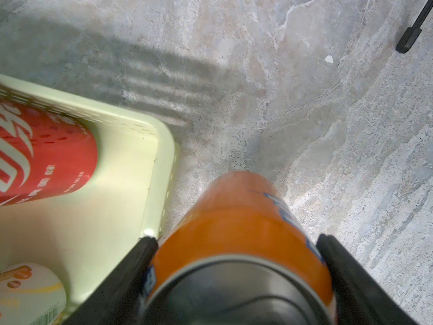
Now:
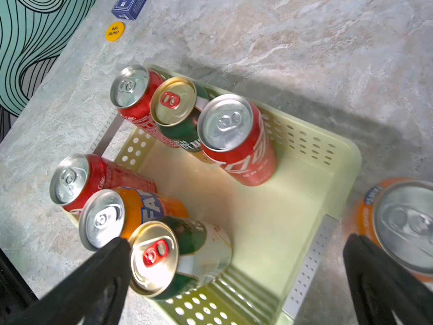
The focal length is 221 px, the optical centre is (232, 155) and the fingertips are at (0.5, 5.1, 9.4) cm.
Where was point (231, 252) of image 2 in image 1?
[65, 291]
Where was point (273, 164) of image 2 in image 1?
[91, 151]
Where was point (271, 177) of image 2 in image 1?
[96, 169]
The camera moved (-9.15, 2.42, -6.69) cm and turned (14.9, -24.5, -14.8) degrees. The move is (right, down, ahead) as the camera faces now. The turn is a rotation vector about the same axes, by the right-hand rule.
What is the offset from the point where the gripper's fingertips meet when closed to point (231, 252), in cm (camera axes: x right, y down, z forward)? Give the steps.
In image 1: (65, 291)
Lens distortion: small
With the camera's turn undone = (65, 291) rotated by (-14.9, 24.5, 14.8) degrees = (136, 303)
Parallax in x = 136 - 231 = -95 px
Pixels from centre = 136 - 232 = -96 px
Depth = (focal length * move right - pixels from centre * move ahead) / parallax = (221 * (-9.15) - (-96) * (-6.69)) / (-95) = (-2022.15 - 642.24) / (-95) = -2664.39 / (-95) = 28.0 cm
Right of the camera: about -0.2 cm
Down from the camera: about 11.5 cm
From the fingertips = (right, down, depth) - fingertips = (-0.2, 11.5, 28.0) - (0.5, 5.1, 9.4) = (-0.7, 6.4, 18.6) cm
Between the fingers? no
